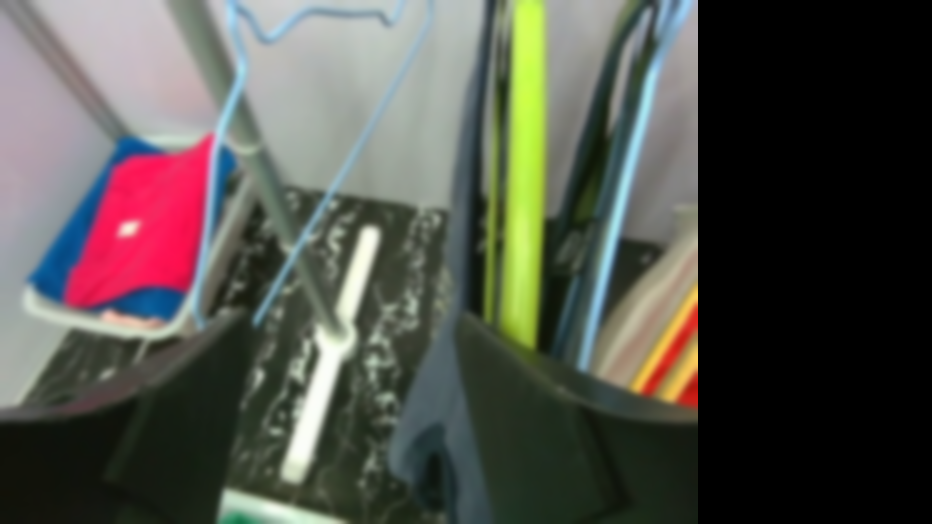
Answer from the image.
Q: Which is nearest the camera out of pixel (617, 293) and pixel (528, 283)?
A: Looks like pixel (528, 283).
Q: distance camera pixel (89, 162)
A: It's 28.8 inches away.
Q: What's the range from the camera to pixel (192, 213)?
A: 22.8 inches or so.
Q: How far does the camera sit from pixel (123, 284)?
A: Around 22.5 inches.
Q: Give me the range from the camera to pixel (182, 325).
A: Pixel (182, 325) sits about 21.5 inches away.
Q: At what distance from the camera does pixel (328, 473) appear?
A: Pixel (328, 473) sits about 20.5 inches away.
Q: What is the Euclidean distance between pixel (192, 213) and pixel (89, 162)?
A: ~11.9 inches
